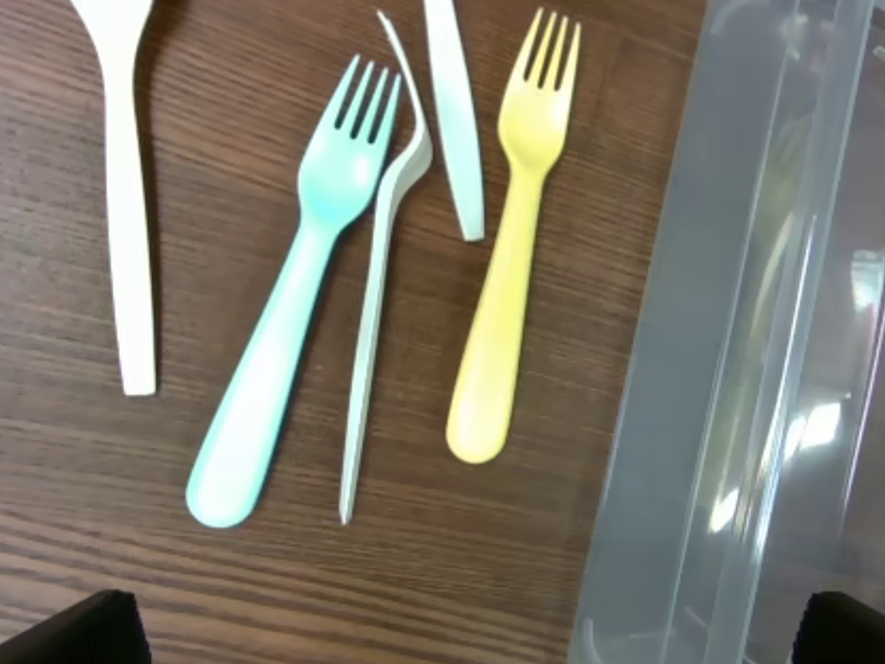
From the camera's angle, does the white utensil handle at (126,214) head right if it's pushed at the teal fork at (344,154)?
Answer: yes
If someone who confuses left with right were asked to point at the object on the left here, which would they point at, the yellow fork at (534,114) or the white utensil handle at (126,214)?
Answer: the yellow fork
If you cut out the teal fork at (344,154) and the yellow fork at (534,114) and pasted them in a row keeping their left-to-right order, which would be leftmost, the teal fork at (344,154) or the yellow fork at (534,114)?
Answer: the teal fork
